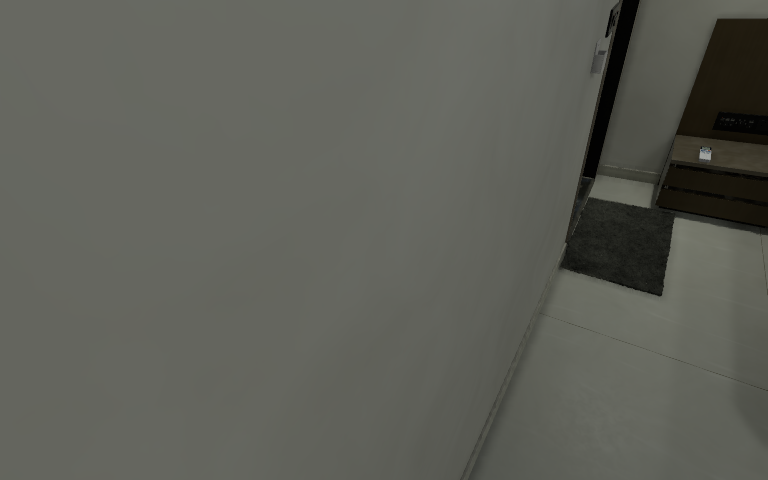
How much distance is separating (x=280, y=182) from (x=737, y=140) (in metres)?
3.080

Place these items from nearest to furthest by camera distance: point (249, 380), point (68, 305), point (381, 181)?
1. point (68, 305)
2. point (249, 380)
3. point (381, 181)

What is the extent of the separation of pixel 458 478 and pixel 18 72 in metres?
1.485

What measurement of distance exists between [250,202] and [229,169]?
0.029m

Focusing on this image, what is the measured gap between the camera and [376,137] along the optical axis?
0.385 m

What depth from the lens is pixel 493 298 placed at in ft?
3.392

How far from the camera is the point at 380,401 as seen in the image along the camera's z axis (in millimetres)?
569

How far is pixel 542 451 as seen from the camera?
1.472m

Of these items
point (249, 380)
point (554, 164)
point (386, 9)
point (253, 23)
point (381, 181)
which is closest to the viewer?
point (253, 23)

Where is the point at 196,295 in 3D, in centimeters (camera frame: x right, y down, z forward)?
(-12.1, 3.6, 25.8)

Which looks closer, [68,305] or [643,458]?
[68,305]

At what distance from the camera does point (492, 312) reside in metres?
1.070

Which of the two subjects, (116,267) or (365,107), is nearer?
(116,267)

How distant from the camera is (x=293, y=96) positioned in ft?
0.928

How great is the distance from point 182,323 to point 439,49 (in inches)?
14.79

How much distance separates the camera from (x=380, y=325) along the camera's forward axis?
0.503 m

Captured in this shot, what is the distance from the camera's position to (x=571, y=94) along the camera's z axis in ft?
3.966

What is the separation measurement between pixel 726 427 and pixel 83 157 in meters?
2.037

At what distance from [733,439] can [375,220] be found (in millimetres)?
1782

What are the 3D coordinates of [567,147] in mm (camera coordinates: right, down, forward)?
(649, -327, 1419)

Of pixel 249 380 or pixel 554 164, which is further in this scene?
pixel 554 164

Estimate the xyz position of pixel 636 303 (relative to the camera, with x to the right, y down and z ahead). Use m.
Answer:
(1.240, 0.312, 1.971)

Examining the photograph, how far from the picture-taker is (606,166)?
113.66 inches
